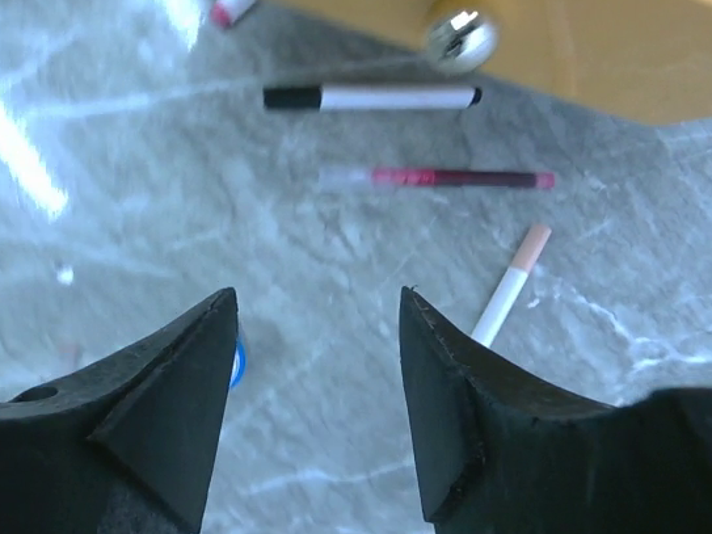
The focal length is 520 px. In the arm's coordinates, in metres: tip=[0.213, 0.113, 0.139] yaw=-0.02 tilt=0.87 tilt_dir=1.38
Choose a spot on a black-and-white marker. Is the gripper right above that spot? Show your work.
Black-and-white marker: pixel (321, 96)
Spot straight below the gripper: (277, 266)
Offset right in the image ≈ 0.023 m
Offset up in the image ≈ 0.090 m
Image right, in the arm's axes = (cos(yaw), sin(yaw)) = (cos(-0.02), sin(-0.02)) = (1.000, -0.020)
Image up, in the arm's axes = (-sin(yaw), cos(yaw)) = (0.020, 1.000)
Move = offset right * image right + offset up * image up = 0.023 * (1.000, -0.020) + 0.090 * (0.020, 1.000) = (0.025, 0.090) m
New position = tip + move = (0.213, 0.113) + (0.025, 0.090) = (0.238, 0.203) m
Distance to move = sqrt(0.025^2 + 0.090^2) = 0.093 m
Lined up (within 0.02 m)? 0.093 >= 0.02, so no
